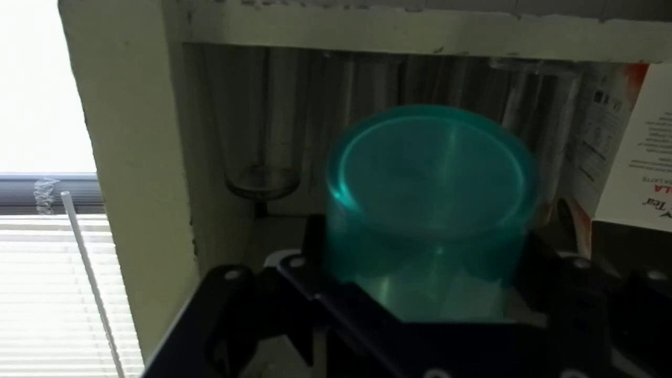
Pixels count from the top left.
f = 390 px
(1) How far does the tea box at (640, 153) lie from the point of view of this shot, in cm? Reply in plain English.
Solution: Around 27.6 centimeters.
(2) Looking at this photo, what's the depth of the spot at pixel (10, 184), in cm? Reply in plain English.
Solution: The camera is 57.1 centimeters from the spot at pixel (10, 184).
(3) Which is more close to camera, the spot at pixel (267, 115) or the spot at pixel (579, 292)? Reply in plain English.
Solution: Pretty sure it's the spot at pixel (579, 292).
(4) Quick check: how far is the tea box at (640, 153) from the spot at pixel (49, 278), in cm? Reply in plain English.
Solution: They're about 81.9 centimeters apart.
